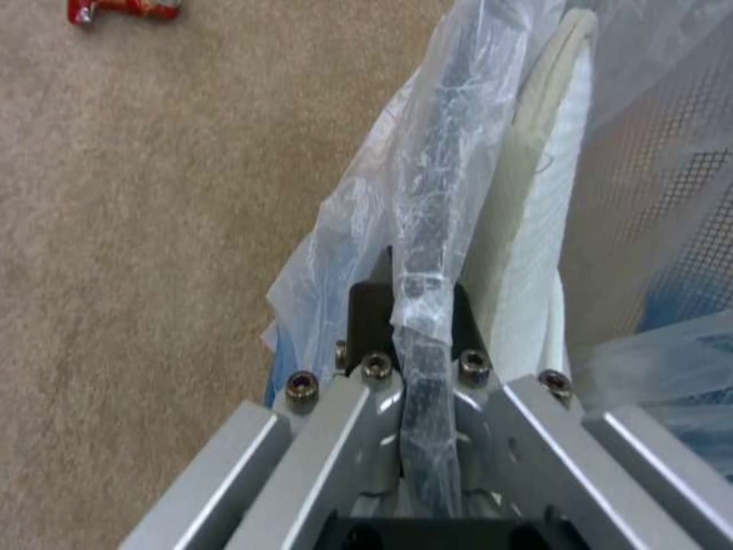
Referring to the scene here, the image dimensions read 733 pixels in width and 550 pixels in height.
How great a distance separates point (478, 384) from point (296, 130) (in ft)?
1.26

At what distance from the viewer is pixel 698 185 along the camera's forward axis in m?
0.18

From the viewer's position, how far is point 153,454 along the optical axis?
1.055ft

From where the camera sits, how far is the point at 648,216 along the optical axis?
0.645 ft

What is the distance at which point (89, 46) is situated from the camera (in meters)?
0.42

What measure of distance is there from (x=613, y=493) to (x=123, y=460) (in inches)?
14.49

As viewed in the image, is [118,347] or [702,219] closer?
[702,219]

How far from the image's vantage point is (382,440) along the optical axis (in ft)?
0.31

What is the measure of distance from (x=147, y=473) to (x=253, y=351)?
11.5 centimetres

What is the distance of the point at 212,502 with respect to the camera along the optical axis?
0.206 ft

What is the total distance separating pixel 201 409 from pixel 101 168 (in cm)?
21.9

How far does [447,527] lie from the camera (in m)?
0.06

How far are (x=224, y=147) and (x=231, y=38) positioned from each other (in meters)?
0.12

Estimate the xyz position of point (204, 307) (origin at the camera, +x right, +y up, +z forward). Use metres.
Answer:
(-0.158, -0.021, 0.362)

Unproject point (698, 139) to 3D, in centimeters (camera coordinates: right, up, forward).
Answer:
(15.1, 4.8, 17.0)

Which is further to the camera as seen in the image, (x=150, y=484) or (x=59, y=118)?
(x=59, y=118)

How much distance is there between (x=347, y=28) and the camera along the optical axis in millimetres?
486

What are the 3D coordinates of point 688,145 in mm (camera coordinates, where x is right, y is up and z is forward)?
(150, 47, 173)

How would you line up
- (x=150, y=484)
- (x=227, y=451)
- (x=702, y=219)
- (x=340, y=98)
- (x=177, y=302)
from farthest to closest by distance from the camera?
1. (x=340, y=98)
2. (x=177, y=302)
3. (x=150, y=484)
4. (x=702, y=219)
5. (x=227, y=451)

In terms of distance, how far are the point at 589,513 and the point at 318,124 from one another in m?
0.42

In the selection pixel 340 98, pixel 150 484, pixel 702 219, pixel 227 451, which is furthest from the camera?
pixel 340 98

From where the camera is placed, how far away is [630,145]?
18.9 centimetres
